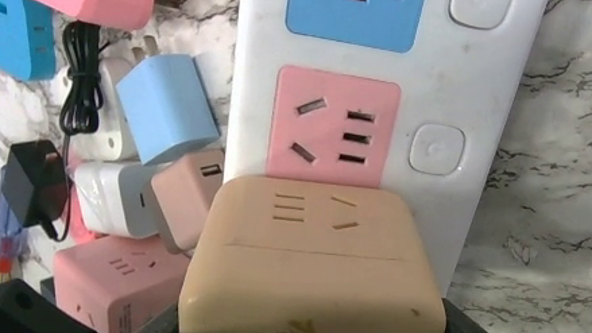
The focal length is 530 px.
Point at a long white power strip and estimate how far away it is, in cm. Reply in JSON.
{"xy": [387, 26], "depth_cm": 13.6}
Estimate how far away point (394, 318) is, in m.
0.11
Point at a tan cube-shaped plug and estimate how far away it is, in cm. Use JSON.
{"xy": [178, 197], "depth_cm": 25.4}
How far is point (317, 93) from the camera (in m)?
0.14
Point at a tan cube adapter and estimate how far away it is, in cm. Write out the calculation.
Pixel: (313, 320)
Edge pixels: (180, 318), (442, 331)
Size in pixels = √((442 − 180)² + (331 − 318)²) = 262 px
Physical size ≈ 5.4 cm
Depth = focal length × physical size ÷ size in pixels = 530 × 5.4 ÷ 262 = 10.9 cm
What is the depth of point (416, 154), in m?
0.15
